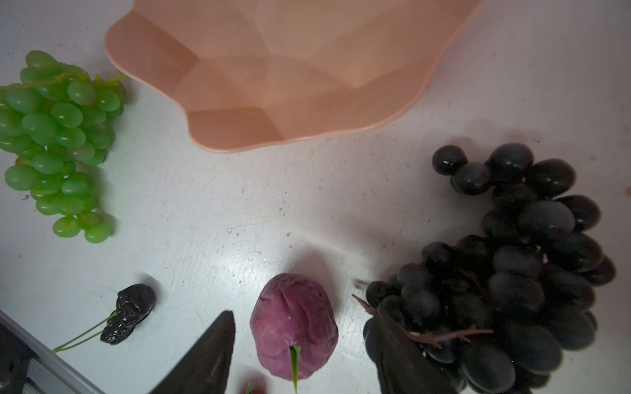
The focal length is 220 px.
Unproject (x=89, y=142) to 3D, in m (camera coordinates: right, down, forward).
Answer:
(-0.203, -0.048, 0.209)

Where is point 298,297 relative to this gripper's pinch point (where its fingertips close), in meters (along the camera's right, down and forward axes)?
(-0.002, 0.009, 0.045)

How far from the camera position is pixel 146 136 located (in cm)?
22.0

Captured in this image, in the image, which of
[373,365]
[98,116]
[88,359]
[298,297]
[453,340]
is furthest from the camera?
[88,359]

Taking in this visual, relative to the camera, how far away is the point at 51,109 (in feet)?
0.583

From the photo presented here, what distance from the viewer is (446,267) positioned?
0.130 metres

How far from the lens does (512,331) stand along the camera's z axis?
3.68 inches

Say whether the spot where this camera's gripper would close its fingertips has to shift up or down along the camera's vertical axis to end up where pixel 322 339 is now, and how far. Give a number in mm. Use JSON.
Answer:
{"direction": "down", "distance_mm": 32}

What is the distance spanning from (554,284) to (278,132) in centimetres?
15.7

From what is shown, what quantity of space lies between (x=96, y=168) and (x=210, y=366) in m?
0.266

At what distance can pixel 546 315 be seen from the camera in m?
0.095

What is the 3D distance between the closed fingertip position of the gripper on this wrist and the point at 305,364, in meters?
0.055

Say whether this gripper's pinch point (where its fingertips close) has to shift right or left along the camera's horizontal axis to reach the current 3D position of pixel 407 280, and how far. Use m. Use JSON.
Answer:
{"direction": "right", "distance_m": 0.061}

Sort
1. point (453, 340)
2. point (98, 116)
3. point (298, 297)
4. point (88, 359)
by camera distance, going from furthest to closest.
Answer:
point (88, 359) > point (98, 116) > point (298, 297) > point (453, 340)

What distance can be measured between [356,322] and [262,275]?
0.082m

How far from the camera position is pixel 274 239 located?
0.186 m

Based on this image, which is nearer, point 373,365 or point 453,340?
point 453,340

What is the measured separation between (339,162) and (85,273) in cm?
29.2

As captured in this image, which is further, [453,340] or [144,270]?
[144,270]

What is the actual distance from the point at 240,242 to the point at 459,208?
17.2cm

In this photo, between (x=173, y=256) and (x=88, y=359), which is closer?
(x=173, y=256)

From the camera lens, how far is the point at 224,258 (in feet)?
0.648

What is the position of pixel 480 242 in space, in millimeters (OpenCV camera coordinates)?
(101, 25, 125)

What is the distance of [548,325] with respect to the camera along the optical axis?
93 mm

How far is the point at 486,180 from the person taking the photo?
121mm

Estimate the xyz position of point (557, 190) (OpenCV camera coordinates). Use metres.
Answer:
(0.129, -0.003, 0.112)

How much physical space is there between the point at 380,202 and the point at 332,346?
0.321 ft
